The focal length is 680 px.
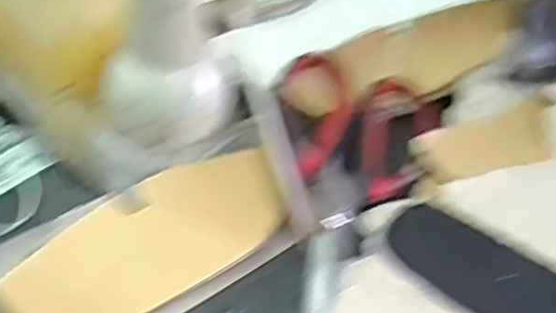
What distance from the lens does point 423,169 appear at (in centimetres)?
42.4

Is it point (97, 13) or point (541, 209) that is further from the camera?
point (541, 209)

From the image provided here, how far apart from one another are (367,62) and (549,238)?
0.494ft

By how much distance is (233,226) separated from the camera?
0.363 m

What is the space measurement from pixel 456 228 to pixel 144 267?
177mm

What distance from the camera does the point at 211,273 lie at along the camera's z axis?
357mm

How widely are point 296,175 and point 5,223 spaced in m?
0.171

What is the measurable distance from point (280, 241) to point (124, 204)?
86 millimetres

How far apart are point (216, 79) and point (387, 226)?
0.128 metres

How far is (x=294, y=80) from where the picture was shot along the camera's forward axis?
0.445 metres

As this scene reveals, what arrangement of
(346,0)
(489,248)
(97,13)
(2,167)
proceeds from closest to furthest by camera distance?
(97,13) → (489,248) → (2,167) → (346,0)

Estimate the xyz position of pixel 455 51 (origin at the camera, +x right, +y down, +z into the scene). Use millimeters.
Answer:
(114, -67, 477)

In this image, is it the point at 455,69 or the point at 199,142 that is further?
the point at 455,69

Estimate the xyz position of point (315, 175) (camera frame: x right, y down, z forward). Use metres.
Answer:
(0.021, 0.011, 0.397)

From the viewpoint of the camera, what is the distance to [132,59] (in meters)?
0.354

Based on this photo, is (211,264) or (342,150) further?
(342,150)

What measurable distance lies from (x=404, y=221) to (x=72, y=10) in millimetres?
219

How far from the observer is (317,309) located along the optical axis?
35.8cm

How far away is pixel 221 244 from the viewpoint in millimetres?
360

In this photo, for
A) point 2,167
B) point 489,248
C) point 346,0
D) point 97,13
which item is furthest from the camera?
point 346,0

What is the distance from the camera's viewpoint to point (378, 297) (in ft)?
1.204

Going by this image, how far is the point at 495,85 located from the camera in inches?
18.52

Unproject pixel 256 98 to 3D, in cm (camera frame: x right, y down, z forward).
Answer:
(-1.3, -3.2, 38.9)
